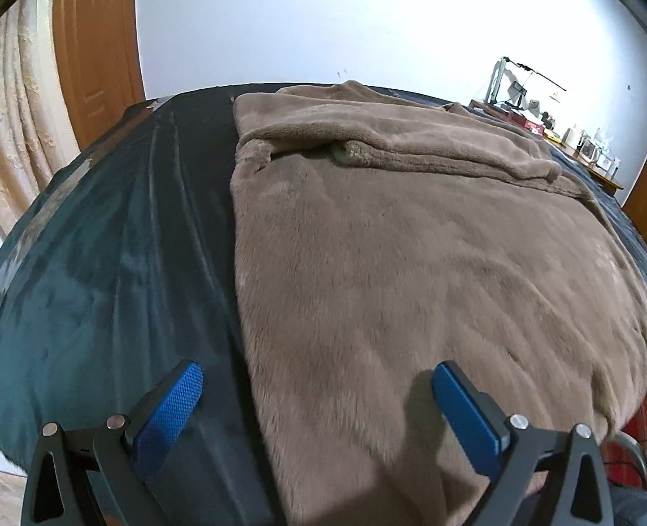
[INFO] camera depth of the dark sheet at pixel [111, 264] (cm): 14.7
[INFO] dist point [431, 163] to the dark sheet at pixel [111, 264] (cm): 27.7
[INFO] point [148, 230] vs point [312, 279] farther: point [148, 230]
[INFO] point [392, 236] ↔ point [148, 230] distance (cm): 17.5
[INFO] the brown fleece garment at pixel [412, 255] camera range (cm): 16.1
[INFO] spatial distance the brown fleece garment at pixel [412, 255] to point [135, 440] (cm): 16.4
[INFO] depth at point [135, 440] (cm): 5.0
